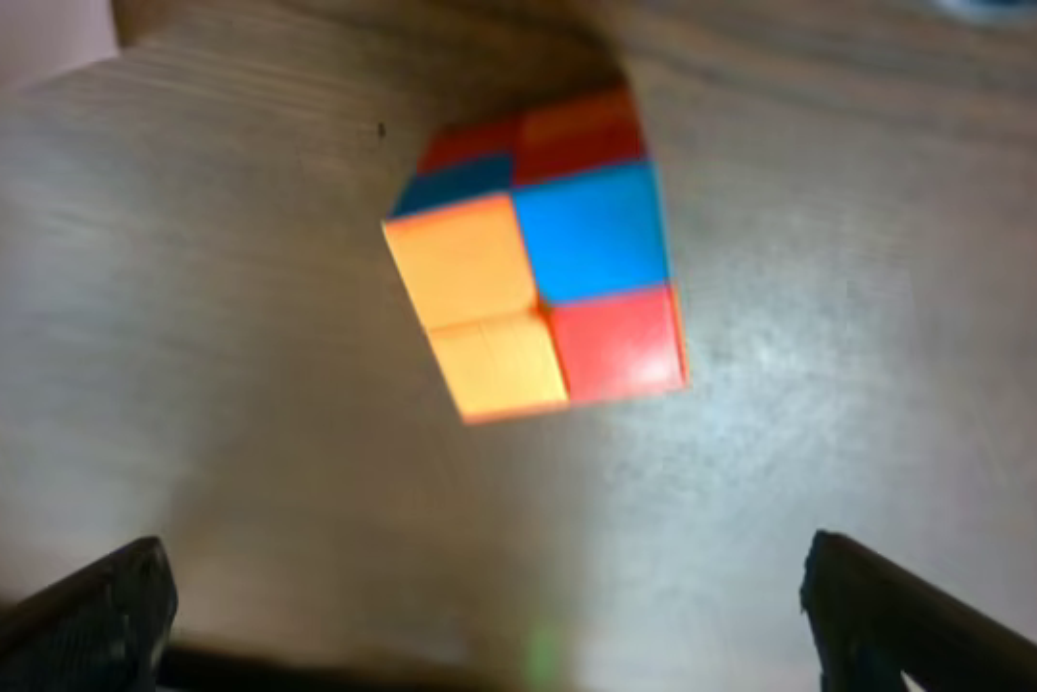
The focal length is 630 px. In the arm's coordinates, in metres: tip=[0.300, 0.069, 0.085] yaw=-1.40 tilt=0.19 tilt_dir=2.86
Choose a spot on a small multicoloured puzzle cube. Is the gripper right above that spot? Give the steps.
Small multicoloured puzzle cube: at (523, 227)
Going straight down, the gripper lands at: (491, 387)
Error right in the picture ≈ 0.004 m
Error up in the picture ≈ 0.037 m
Picture right, in the arm's axes = (cos(yaw), sin(yaw)) = (cos(-1.40), sin(-1.40)) = (0.170, -0.985)
Picture up, in the arm's axes = (-sin(yaw), cos(yaw)) = (0.985, 0.170)
Move = error right × picture right + error up × picture up = 0.004 × (0.170, -0.985) + 0.037 × (0.985, 0.170) = (0.037, 0.002) m
New position = tip + move = (0.300, 0.069) + (0.037, 0.002) = (0.337, 0.071) m
Distance to move = √(0.037² + 0.002²) = 0.037 m
Lined up (within 0.02 m)? 0.037 ≥ 0.02, so no
